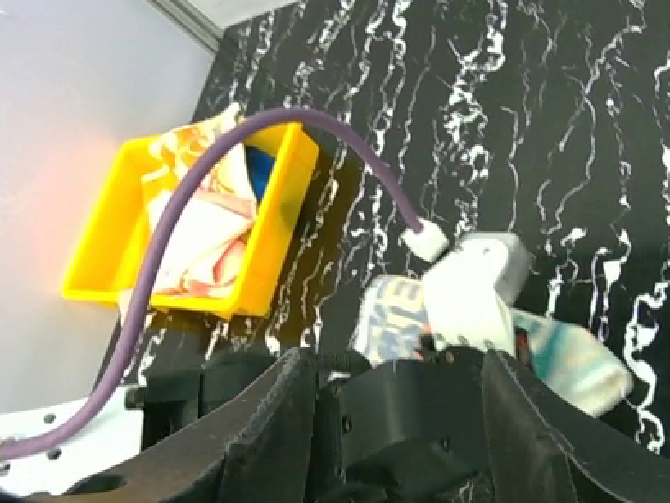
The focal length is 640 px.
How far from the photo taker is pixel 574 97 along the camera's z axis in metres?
0.59

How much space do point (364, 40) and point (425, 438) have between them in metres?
0.68

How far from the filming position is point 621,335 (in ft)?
1.53

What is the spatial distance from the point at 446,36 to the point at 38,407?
71.5cm

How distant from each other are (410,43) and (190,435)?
739 mm

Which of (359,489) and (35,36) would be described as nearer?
(359,489)

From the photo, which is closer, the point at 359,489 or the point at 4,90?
the point at 359,489

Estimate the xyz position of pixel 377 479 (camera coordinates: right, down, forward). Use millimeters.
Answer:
(19, 102, 282)

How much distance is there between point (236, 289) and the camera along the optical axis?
684 millimetres

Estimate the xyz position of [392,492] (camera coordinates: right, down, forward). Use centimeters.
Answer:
(2.7, 11.3, 29.4)

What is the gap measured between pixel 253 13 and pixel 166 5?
0.433 feet

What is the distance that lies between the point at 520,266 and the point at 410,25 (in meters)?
0.50

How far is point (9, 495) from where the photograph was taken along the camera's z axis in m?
0.04

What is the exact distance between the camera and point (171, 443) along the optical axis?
9.3cm

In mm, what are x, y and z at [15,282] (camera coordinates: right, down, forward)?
(-416, 42, 885)

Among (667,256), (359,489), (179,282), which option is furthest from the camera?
(179,282)

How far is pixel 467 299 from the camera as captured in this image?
351mm

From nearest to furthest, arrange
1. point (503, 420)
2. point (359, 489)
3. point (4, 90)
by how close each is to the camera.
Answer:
point (503, 420)
point (359, 489)
point (4, 90)

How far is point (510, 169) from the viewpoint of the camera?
0.60m

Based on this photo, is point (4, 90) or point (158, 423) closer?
point (158, 423)

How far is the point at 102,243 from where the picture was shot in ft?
3.13

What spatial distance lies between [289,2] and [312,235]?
441 millimetres

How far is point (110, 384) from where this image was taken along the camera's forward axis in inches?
11.57
